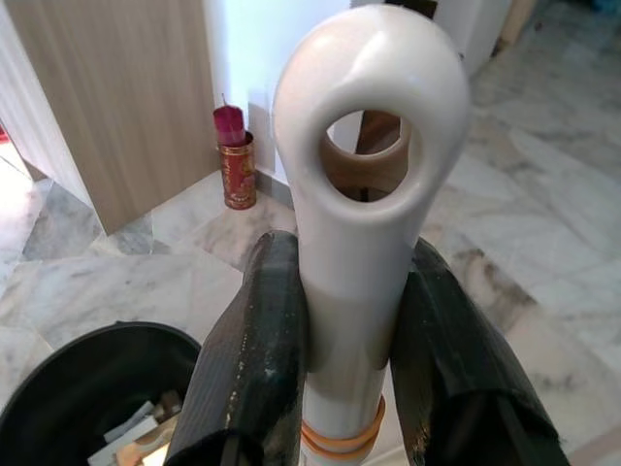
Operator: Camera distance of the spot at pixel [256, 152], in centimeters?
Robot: 116.8 cm
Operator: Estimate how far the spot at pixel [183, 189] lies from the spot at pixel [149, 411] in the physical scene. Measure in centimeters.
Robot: 68.9 cm
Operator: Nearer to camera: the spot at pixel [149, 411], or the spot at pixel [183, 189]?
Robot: the spot at pixel [149, 411]
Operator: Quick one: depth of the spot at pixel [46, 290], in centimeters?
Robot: 92.6 cm
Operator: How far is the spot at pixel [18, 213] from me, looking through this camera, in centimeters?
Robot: 108.2 cm
